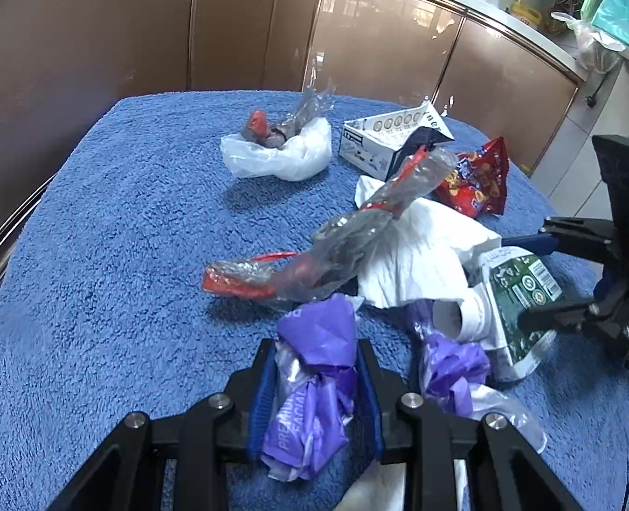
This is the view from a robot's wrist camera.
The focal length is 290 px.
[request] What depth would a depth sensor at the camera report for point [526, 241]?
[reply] 18.2 centimeters
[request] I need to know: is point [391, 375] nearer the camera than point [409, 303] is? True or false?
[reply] true
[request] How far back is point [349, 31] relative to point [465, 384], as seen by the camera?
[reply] 60.5 centimeters
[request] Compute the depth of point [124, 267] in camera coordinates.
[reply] 13.4 centimeters
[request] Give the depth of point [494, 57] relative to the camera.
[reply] 58.9 centimeters
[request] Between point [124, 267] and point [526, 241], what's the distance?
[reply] 27.9 centimeters
